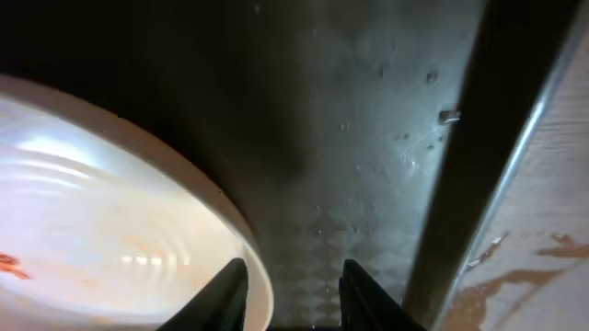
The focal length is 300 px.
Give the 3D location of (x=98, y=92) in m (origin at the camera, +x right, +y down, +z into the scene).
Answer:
(-0.060, -0.022, 0.092)

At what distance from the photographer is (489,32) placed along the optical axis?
3.19 inches

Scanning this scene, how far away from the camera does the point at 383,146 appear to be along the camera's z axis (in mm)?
105

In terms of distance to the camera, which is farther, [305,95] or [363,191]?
[363,191]

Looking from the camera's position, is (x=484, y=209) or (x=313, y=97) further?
(x=484, y=209)

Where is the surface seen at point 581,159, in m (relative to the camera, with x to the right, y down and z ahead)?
(0.104, -0.002, 0.106)

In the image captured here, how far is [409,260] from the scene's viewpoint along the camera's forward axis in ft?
0.469

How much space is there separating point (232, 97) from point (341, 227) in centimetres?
7.3

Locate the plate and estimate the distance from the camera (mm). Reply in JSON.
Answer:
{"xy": [109, 229], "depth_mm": 124}

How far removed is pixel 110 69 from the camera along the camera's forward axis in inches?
3.45

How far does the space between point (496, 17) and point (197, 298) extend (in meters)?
0.103

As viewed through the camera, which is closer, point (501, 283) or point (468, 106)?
point (468, 106)

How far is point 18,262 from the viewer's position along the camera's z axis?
0.143 meters

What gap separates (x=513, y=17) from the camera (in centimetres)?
7.8

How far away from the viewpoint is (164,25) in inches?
3.19

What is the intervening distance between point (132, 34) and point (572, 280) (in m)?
0.221

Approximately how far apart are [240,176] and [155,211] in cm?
3.7

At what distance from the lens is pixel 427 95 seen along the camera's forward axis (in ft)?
0.305
